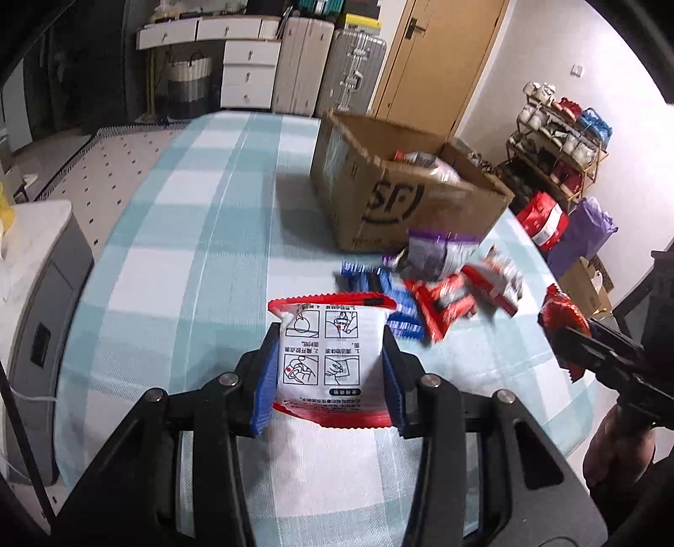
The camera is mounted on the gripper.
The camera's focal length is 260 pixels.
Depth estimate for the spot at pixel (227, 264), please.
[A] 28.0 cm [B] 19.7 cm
A
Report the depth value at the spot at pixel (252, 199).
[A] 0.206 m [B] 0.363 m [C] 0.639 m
B
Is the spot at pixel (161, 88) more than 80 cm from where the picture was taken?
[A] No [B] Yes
B
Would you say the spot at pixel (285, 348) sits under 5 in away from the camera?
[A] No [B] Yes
B
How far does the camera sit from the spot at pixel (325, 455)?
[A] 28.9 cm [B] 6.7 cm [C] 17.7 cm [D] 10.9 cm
C
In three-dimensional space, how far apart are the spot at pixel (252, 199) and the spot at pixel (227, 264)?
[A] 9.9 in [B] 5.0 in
B
